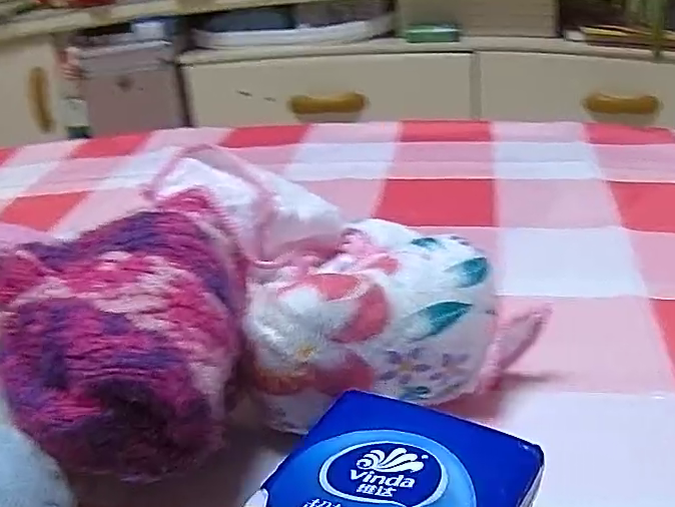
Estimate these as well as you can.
Is the purple-pink knit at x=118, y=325 thinner than 100 mm across? Yes or no?

Yes

Give the horizontal direction the purple-pink knit has to move in to be centred in the image.

Right

